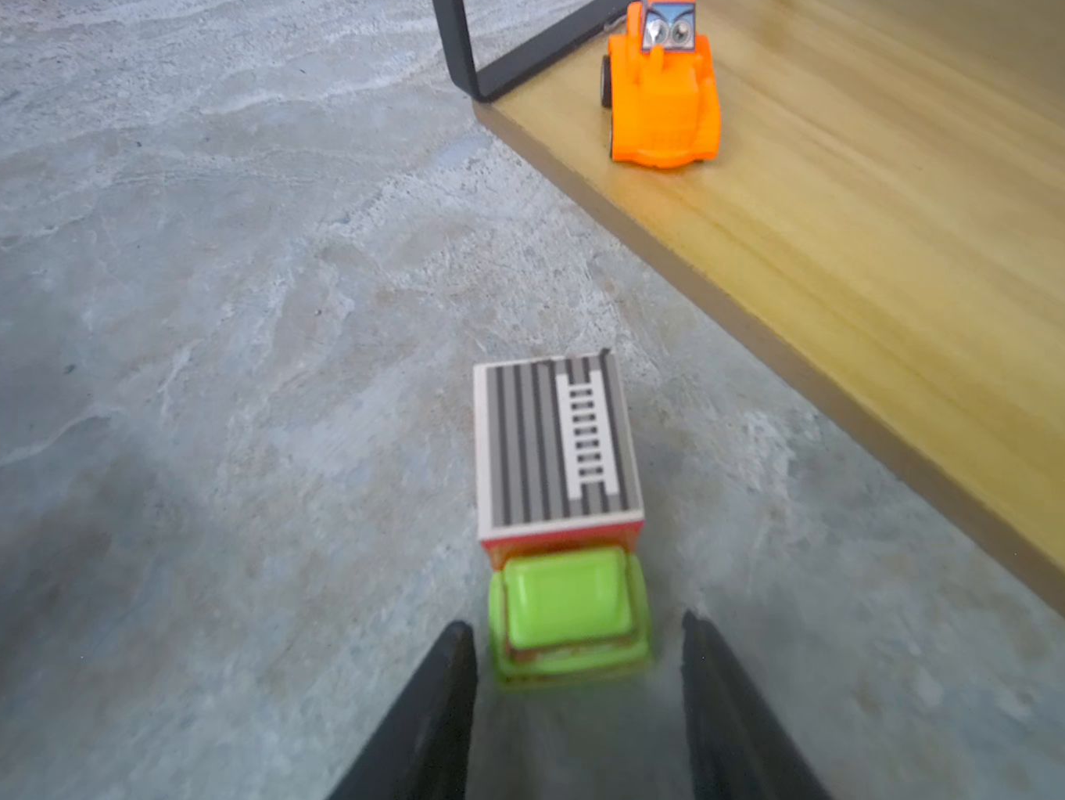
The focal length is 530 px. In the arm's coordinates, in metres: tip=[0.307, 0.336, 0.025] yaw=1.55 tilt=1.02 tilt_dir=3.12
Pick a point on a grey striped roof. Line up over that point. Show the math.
Grey striped roof: at (558, 515)
Spot straight below the gripper: (572, 649)
Error right in the image ≈ -0.002 m
Error up in the image ≈ 0.016 m
Image right, in the arm's axes = (cos(yaw), sin(yaw)) = (cos(1.55), sin(1.55)) = (0.021, 1.000)
Image up, in the arm's axes = (-sin(yaw), cos(yaw)) = (-1.000, 0.021)
Move = error right * image right + error up * image up = -0.002 * (0.021, 1.000) + 0.016 * (-1.000, 0.021) = (-0.016, -0.002) m
Goal = tip + move = (0.307, 0.336) + (-0.016, -0.002) = (0.291, 0.334) m
Length of the move = sqrt((-0.016)^2 + (-0.002)^2) = 0.016 m
Lined up before the move (within 0.02 m)? 0.016 < 0.02, so yes
